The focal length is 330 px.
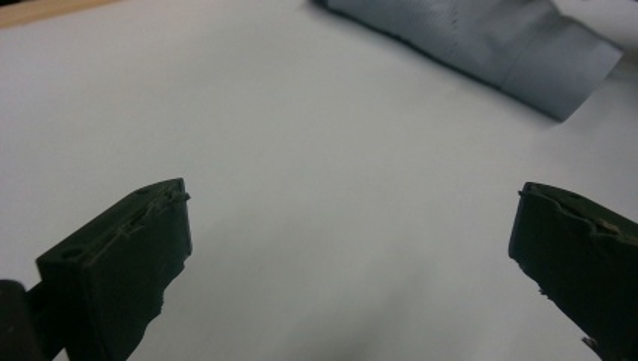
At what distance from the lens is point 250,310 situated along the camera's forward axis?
147mm

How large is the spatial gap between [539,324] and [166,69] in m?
0.29

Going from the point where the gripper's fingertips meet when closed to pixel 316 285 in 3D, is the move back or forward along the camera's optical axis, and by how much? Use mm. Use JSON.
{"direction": "forward", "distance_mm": 44}

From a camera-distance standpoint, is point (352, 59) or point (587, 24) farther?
point (587, 24)

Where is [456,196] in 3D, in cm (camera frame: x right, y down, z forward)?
(8.4, 0.9, 19.8)

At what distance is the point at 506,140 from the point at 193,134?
0.22 metres

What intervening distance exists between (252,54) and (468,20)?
0.602 ft

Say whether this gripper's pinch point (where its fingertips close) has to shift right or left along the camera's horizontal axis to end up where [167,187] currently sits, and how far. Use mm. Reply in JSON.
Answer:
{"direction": "left", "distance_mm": 48}

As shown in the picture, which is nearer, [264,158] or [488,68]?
[264,158]

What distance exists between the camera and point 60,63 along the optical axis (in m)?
0.25

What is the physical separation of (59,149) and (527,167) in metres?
0.30

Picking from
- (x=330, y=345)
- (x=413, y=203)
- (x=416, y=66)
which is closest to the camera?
(x=330, y=345)

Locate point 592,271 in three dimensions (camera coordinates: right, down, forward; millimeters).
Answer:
(56, 19, 67)

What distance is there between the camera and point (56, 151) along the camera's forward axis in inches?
7.77

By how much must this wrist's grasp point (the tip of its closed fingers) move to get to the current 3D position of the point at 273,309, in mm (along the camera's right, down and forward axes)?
(-31, 51, 35)

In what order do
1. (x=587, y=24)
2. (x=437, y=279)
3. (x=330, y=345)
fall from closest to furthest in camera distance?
(x=330, y=345) → (x=437, y=279) → (x=587, y=24)

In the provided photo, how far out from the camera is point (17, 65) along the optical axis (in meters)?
0.25

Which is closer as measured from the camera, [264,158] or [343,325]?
[343,325]

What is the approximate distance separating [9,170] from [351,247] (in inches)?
7.81

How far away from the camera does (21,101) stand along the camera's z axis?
22.2 centimetres

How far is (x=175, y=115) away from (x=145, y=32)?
0.405ft

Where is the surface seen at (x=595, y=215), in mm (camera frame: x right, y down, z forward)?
(59, 8, 69)

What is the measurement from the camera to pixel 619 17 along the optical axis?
0.39m

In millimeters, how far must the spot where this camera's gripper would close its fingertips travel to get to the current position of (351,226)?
69

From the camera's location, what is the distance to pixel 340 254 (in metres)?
0.17

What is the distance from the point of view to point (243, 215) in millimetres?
179

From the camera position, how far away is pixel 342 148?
0.22m
